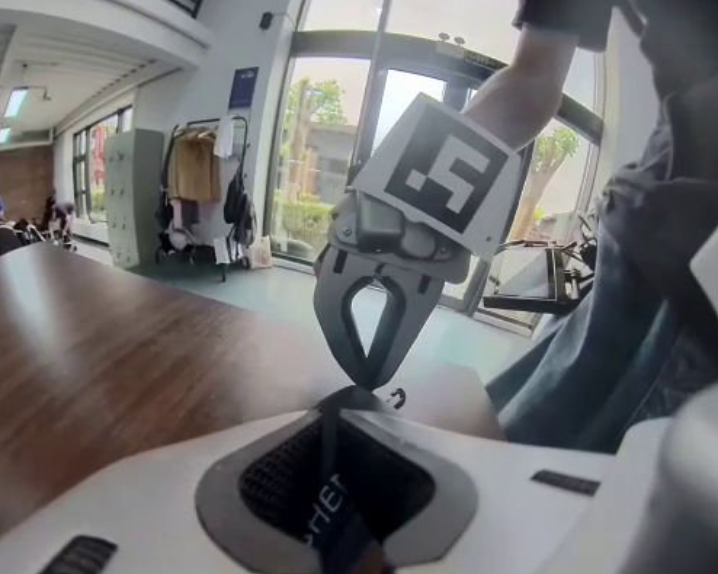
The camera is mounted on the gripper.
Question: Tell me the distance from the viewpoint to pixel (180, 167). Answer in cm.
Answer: approximately 192 centimetres

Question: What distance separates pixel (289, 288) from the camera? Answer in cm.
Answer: approximately 242 centimetres

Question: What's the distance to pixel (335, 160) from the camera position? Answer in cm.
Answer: approximately 254 centimetres

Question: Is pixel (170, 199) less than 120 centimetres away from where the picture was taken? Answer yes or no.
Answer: no

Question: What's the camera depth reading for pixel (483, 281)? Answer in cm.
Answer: approximately 268 centimetres

